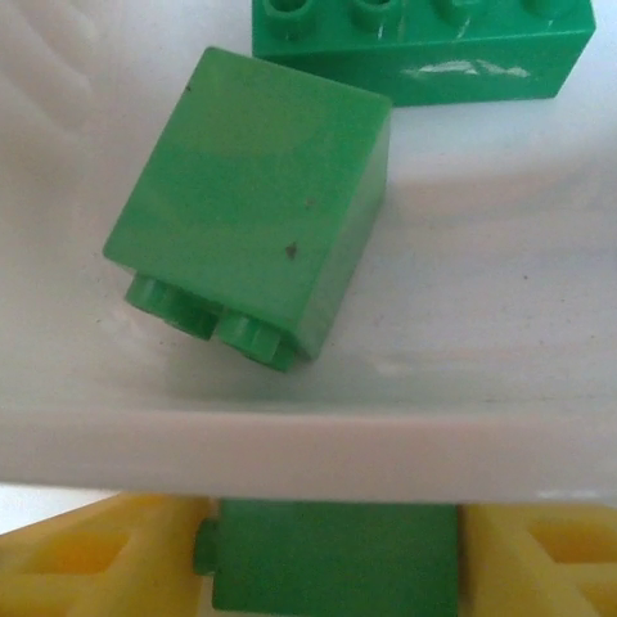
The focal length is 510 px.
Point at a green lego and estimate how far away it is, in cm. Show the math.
Position in the image: (334, 554)
Edges: (196, 556), (458, 562)
Apparent size = √((458 − 196)² + (562 − 556)²) = 262 px
Actual size ≈ 3.9 cm
Depth = focal length × actual size / apparent size = 510 × 3.9 / 262 = 7.6 cm
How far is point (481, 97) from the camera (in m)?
0.11
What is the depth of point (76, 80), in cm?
11.1
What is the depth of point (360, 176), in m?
0.07
